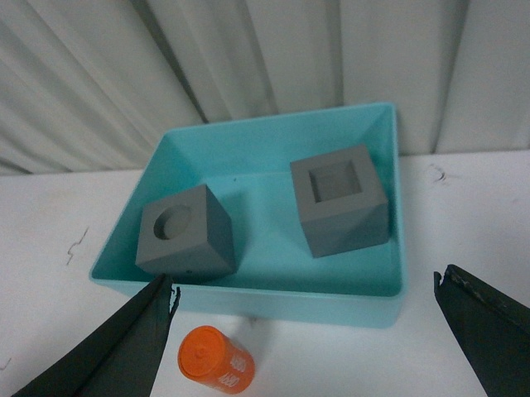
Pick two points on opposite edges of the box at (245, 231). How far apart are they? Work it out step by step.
Physical size ≈ 24.7 cm
Endpoints: (238, 121), (251, 316)
Size in pixels = √((251 - 238)² + (316 - 121)²) = 195 px
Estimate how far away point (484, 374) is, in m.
0.08
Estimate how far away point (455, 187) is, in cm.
40.2
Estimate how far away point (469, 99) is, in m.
0.36
